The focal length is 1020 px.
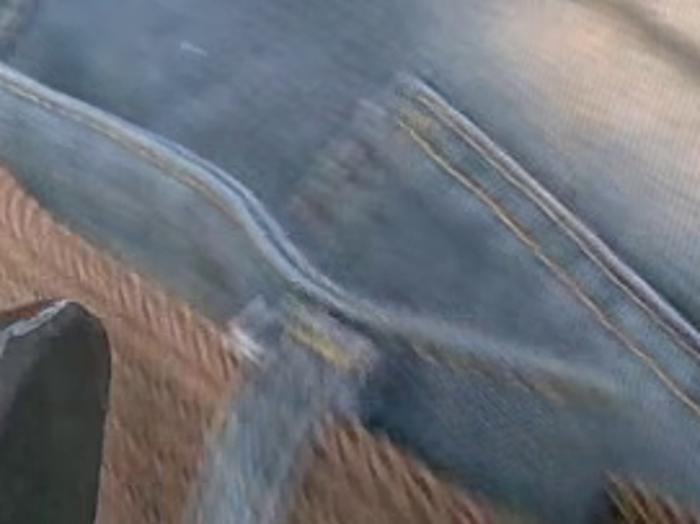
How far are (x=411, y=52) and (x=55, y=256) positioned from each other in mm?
59

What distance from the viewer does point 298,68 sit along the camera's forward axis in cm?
15.6

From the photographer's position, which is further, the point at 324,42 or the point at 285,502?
the point at 324,42

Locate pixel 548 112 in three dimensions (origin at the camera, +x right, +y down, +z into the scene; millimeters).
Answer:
(28, -21, 142)

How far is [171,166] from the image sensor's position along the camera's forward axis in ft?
0.485

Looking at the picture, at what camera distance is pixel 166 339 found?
130 millimetres

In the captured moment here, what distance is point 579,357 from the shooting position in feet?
0.408

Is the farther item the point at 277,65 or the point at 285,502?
the point at 277,65

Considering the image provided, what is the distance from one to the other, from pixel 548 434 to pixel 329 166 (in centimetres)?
5.1

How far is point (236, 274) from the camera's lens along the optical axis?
136 mm

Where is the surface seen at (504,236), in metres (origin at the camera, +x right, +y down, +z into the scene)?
(0.020, -0.003, 0.135)

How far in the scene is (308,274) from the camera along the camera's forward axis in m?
0.134

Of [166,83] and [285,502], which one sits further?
[166,83]

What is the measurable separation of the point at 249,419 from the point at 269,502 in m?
0.011

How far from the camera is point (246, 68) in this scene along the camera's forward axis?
158 mm

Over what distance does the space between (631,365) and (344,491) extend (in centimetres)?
3.9

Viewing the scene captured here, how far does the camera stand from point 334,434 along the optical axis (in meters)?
0.117

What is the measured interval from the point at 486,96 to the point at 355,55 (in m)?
0.022

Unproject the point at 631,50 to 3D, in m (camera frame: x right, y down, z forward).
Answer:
(0.039, -0.030, 0.142)

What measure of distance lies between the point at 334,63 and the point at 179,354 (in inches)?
2.10

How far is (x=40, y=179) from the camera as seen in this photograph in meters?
0.152
